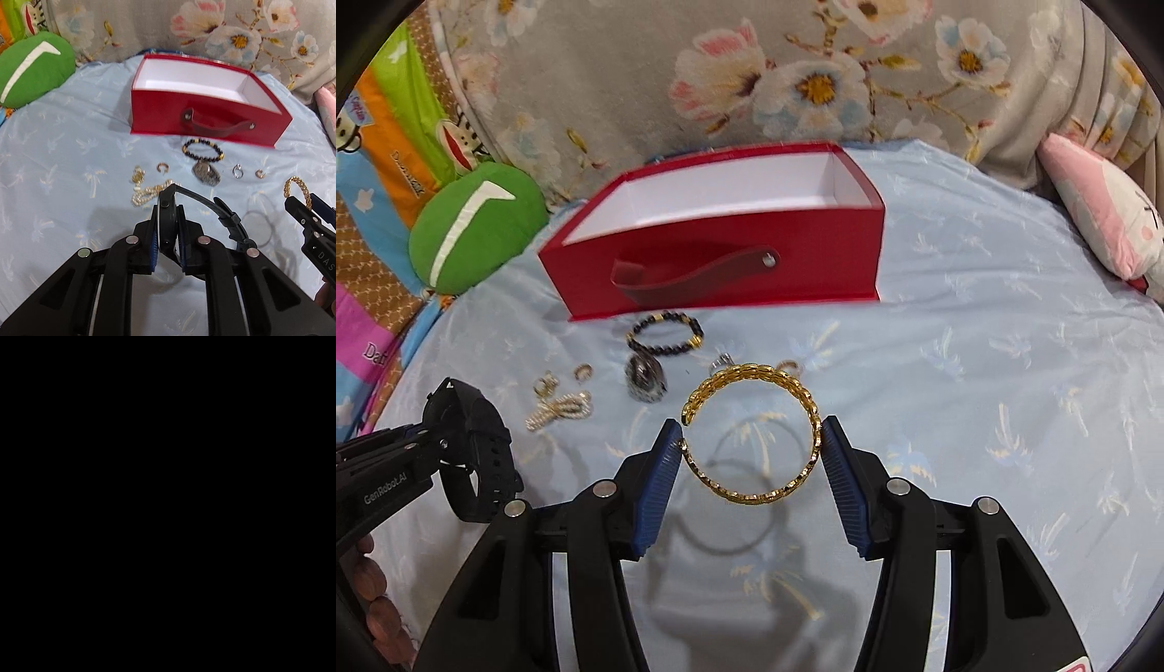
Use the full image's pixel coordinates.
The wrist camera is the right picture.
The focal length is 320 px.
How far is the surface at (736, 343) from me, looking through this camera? 26.1 cm
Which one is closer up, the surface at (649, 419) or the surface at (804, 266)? The surface at (649, 419)
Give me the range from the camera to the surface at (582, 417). 22.8 cm
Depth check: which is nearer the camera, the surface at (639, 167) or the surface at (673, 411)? The surface at (673, 411)
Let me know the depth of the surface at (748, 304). 29.1 cm
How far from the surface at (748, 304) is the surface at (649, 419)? 13.5 cm
